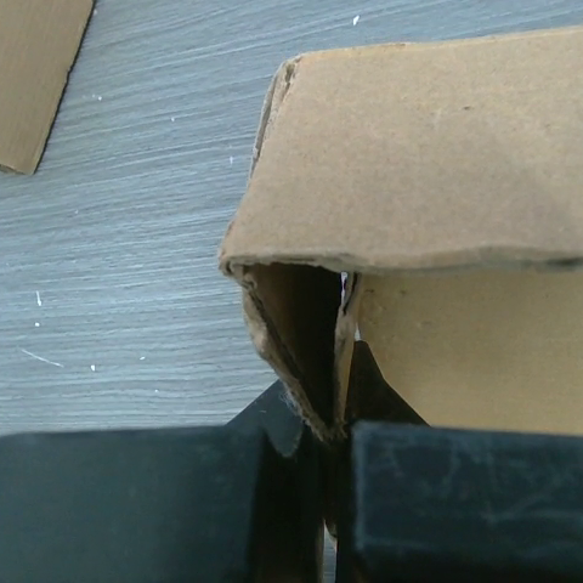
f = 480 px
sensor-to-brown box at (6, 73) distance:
30.6 centimeters
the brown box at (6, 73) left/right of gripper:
left
